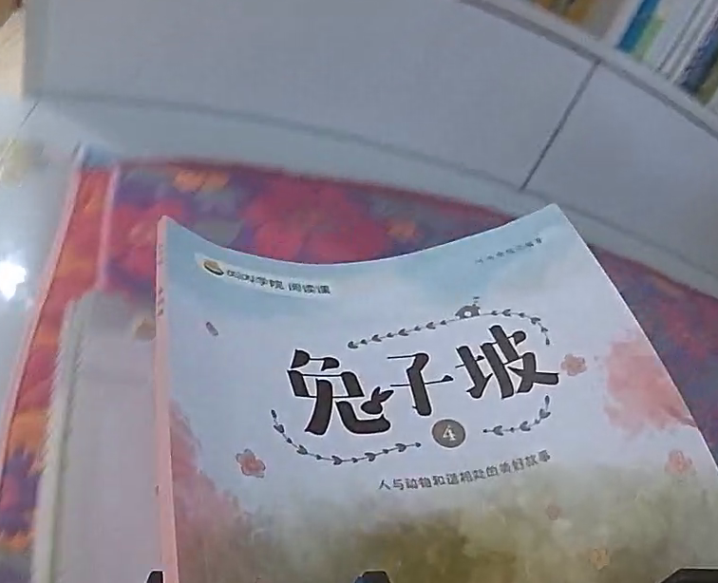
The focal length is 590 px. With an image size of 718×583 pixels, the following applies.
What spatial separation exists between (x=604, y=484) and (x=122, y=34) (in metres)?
0.47

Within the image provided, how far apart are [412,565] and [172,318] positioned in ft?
0.31

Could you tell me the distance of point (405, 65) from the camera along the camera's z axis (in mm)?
500

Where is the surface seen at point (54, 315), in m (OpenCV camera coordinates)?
(-0.154, 0.007, 0.271)

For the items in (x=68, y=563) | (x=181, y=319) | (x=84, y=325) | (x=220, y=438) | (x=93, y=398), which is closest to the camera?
(x=220, y=438)

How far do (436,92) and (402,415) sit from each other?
0.43 meters

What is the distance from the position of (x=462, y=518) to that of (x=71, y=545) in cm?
15.1

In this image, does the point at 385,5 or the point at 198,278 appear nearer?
the point at 198,278

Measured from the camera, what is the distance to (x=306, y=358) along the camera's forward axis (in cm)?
17.1

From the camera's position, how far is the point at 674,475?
149mm

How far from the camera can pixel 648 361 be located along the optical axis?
17.8 cm

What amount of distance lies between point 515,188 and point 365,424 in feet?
1.65

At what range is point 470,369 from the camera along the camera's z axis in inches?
7.16

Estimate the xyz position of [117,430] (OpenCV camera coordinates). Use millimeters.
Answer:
(-105, 58, 233)

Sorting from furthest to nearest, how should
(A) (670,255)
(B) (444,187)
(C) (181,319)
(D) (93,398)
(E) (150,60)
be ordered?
(A) (670,255)
(B) (444,187)
(E) (150,60)
(D) (93,398)
(C) (181,319)

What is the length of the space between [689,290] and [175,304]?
620 mm

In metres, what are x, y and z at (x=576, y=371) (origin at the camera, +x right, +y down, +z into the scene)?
(0.071, 0.023, 0.180)

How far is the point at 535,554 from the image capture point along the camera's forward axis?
0.14 m

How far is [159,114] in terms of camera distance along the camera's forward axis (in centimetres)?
47.1

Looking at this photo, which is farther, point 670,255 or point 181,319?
point 670,255

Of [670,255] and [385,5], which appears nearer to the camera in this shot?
[385,5]

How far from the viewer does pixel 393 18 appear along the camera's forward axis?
0.47 meters

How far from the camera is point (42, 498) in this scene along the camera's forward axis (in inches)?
7.90
